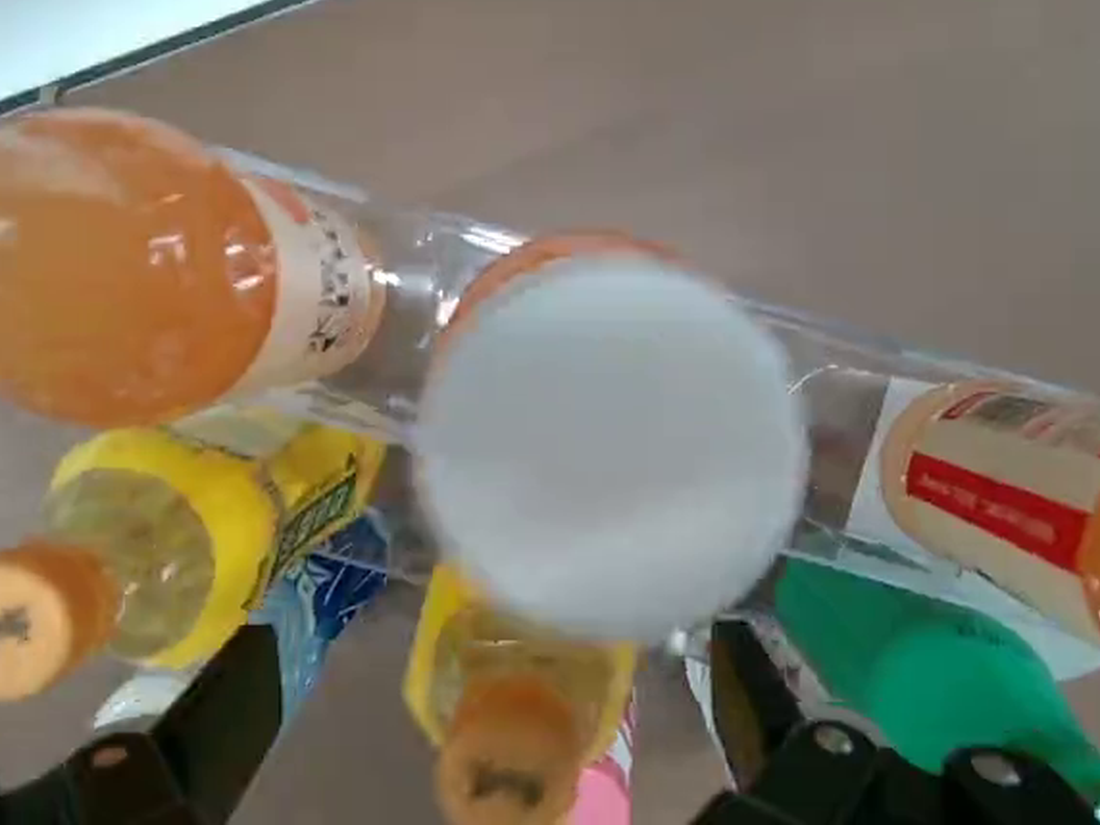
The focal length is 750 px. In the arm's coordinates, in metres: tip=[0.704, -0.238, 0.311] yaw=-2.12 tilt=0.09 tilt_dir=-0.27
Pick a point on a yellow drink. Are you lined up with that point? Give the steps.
Yellow drink: pixel (504, 700)
Where the gripper would land: (542, 439)
Gap right in the picture ≈ 0.000 m
Gap up in the picture ≈ -0.021 m
Picture right, in the arm's axes = (cos(yaw), sin(yaw)) = (cos(-2.12), sin(-2.12)) = (-0.522, -0.853)
Picture up, in the arm's axes = (-sin(yaw), cos(yaw)) = (0.853, -0.522)
Move = gap right × picture right + gap up × picture up = 0.000 × (-0.522, -0.853) + (-0.021) × (0.853, -0.522) = (-0.018, 0.011) m
New position = tip + move = (0.704, -0.238) + (-0.018, 0.011) = (0.686, -0.227) m
Distance to move = √((-0.018)² + 0.011²) = 0.021 m
Lined up (within 0.02 m)? 0.021 ≥ 0.02, so no
